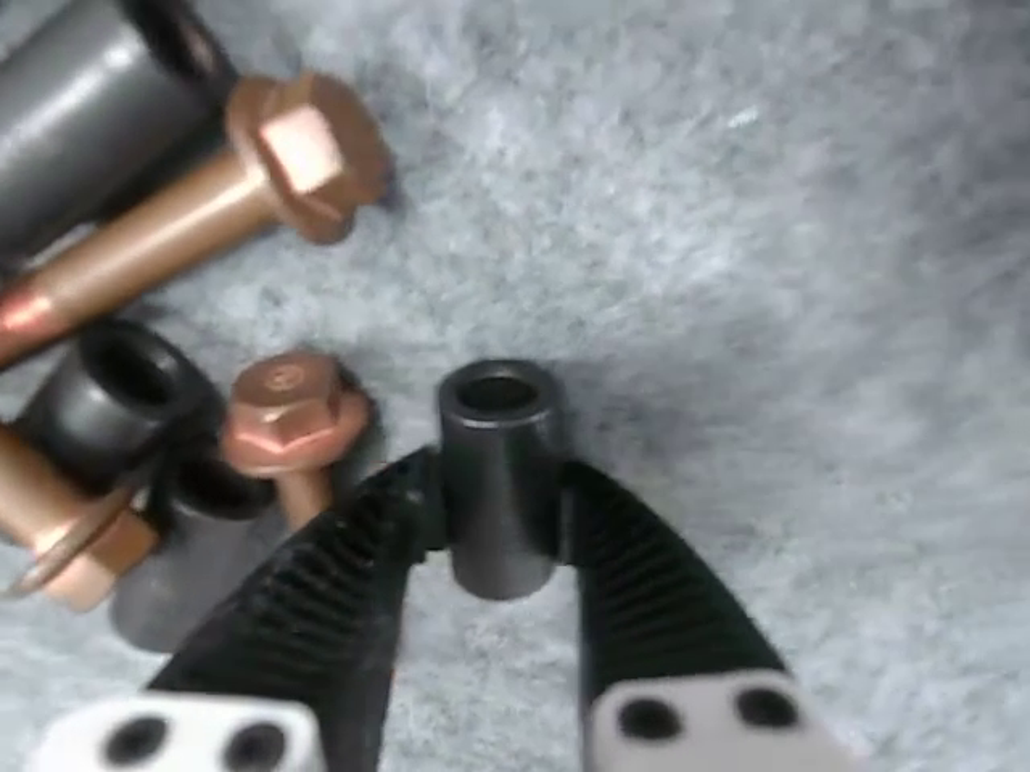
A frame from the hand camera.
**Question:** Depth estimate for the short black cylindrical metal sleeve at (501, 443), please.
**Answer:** Roughly 10 cm from the viewpoint.

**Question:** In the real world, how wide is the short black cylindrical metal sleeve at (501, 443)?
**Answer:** The short black cylindrical metal sleeve at (501, 443): about 2 cm.

